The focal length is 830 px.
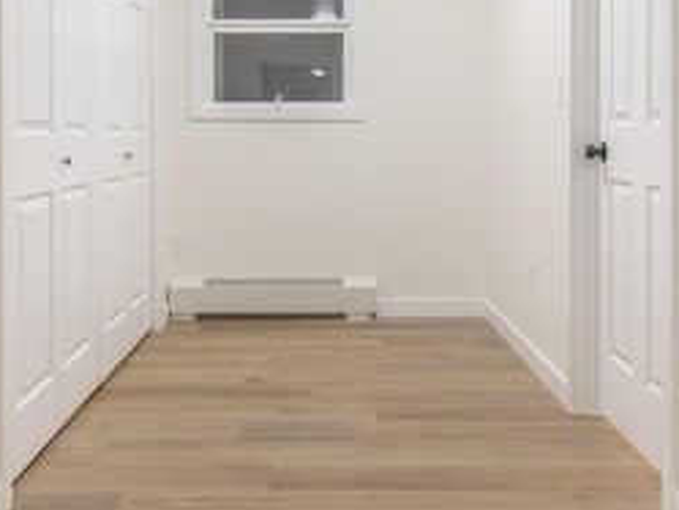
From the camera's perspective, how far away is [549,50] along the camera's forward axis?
11.0ft

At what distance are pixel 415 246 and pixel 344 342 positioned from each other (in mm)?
862

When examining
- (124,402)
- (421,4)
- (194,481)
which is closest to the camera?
(194,481)

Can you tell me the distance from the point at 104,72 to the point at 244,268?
5.50 ft

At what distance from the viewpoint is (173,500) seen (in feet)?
7.83

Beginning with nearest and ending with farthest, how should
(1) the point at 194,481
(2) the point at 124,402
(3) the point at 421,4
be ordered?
1. (1) the point at 194,481
2. (2) the point at 124,402
3. (3) the point at 421,4

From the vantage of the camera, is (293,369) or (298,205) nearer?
(293,369)

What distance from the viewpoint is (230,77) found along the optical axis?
478 centimetres

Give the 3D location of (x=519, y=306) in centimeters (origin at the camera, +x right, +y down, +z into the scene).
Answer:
(84, 23, 399)

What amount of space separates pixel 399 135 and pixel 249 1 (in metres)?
1.19

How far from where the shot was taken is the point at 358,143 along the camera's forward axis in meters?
4.73

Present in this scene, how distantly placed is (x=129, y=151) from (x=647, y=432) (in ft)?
8.29

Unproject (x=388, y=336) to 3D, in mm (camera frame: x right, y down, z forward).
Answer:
(245, 402, 4348)

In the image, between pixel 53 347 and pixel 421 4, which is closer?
pixel 53 347

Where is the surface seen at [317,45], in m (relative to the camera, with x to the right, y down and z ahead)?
(-0.13, -1.25, 4.78)

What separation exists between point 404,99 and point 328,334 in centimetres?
141

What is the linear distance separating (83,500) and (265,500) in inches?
20.0

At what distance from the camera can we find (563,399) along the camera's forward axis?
10.7 feet

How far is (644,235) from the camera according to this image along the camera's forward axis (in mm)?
2677

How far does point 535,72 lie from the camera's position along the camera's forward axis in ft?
11.8

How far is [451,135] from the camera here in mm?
4729

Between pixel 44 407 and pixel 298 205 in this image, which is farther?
pixel 298 205

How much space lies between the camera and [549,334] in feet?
11.4
